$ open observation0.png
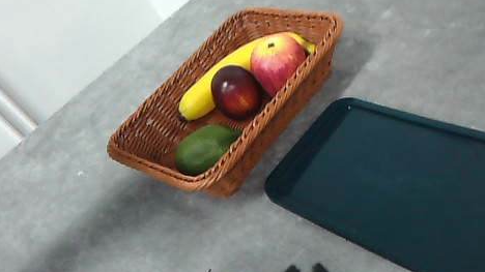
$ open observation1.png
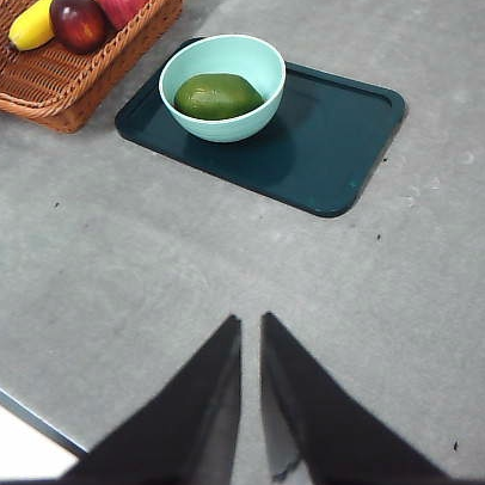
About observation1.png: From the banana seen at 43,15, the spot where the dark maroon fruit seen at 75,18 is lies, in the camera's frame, 4.4 cm to the right, 1.0 cm down and 2.3 cm back.
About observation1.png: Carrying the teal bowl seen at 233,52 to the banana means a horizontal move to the left in the frame.
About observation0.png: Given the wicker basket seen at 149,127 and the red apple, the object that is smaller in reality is the red apple.
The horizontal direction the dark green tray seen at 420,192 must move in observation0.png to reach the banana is left.
